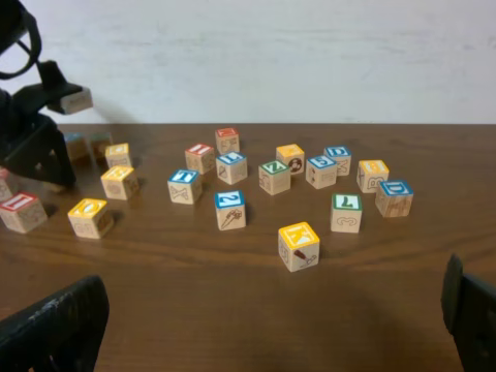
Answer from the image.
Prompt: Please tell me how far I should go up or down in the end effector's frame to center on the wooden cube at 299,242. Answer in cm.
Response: In gripper coordinates, the vertical correction needed to align with the wooden cube at 299,242 is 10.2 cm down.

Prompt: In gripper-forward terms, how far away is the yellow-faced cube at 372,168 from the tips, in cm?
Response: That'd be 31.6 cm.

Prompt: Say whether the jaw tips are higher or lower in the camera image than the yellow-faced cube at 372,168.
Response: In the camera image, the jaw tips appear lower than the yellow-faced cube at 372,168.

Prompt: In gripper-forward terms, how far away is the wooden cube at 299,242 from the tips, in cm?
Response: That'd be 18.3 cm.

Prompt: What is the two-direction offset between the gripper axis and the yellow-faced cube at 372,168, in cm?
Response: The gripper should go 12.3 cm right and 8.4 cm down.

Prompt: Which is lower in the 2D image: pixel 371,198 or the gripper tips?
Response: The gripper tips are lower in the 2D image.

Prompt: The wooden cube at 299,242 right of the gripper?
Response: Yes

